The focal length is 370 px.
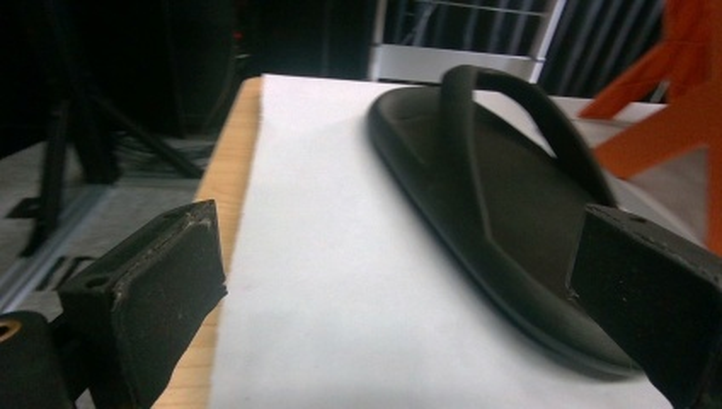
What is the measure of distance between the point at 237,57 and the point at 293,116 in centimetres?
175.0

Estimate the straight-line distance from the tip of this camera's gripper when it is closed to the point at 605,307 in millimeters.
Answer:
57

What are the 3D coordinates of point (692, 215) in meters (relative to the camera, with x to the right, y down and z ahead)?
(0.209, 0.007, 0.231)

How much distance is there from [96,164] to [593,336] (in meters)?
1.902

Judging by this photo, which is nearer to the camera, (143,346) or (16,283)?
(143,346)

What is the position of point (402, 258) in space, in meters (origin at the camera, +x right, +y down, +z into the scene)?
(0.021, 0.027, 0.189)

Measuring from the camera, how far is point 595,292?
8.5cm

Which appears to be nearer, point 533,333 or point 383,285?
point 533,333

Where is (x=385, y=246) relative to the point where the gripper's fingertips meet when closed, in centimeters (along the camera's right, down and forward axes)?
(0.3, 1.4, 8.3)

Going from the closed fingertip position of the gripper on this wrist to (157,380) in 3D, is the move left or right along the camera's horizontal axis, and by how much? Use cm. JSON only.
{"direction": "left", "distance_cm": 4.6}

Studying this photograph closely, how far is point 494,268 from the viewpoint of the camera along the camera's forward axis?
160 mm

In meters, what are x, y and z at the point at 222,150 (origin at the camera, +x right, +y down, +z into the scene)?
(-0.111, -0.043, 0.294)

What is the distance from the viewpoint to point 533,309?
0.144 metres

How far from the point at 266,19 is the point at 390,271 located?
78.24 inches

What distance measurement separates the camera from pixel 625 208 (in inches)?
9.77

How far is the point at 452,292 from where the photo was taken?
0.174m

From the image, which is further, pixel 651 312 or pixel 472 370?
pixel 472 370

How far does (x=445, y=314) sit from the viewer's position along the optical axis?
0.162 metres

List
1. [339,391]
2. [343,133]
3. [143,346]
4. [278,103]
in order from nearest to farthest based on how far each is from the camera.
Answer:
[143,346] → [339,391] → [343,133] → [278,103]

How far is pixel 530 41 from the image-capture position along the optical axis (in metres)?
2.237

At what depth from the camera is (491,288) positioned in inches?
6.27

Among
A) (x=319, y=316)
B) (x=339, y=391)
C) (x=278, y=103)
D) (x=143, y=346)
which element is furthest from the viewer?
(x=278, y=103)

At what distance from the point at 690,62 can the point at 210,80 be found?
6.300 feet

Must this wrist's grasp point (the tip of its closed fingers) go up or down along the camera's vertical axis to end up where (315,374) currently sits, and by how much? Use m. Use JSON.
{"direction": "down", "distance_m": 0.054}

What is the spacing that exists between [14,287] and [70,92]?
2.518 ft

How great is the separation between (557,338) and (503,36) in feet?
8.025

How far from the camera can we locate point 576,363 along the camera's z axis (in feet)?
0.482
